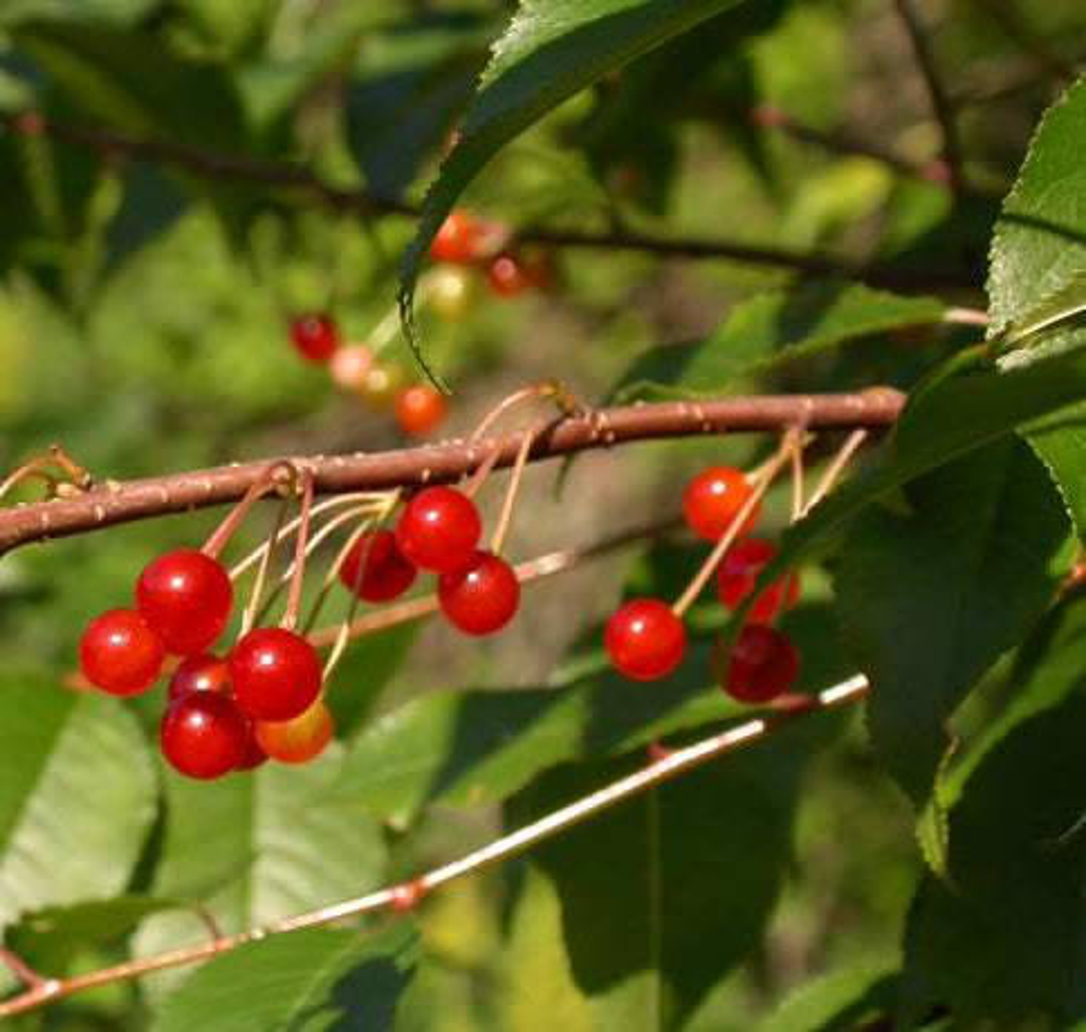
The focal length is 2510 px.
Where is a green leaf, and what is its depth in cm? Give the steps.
Pixel: (945, 595)
Edges: (878, 752), (1013, 438)
Size in pixels = √((1013 − 878)² + (752 − 438)²) = 342 px
Actual size ≈ 2.8 cm
Depth = focal length × actual size / size in pixels = 2510 × 2.8 / 342 = 20.5 cm
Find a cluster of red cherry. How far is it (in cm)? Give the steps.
Pixel: (205, 680)
Edges: (122, 609), (317, 754)
Size in pixels = √((317 − 122)² + (754 − 609)²) = 243 px
Actual size ≈ 1.9 cm
Depth = focal length × actual size / size in pixels = 2510 × 1.9 / 243 = 19.6 cm
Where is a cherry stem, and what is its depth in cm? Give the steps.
Pixel: (739, 521)
Edges: (676, 615), (797, 431)
Size in pixels = √((797 − 676)² + (615 − 431)²) = 220 px
Actual size ≈ 1.9 cm
Depth = focal length × actual size / size in pixels = 2510 × 1.9 / 220 = 21.7 cm
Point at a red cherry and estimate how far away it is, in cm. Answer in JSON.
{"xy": [185, 600], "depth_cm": 19.4}
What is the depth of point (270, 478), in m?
0.191
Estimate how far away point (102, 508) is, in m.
0.187
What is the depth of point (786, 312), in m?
0.248
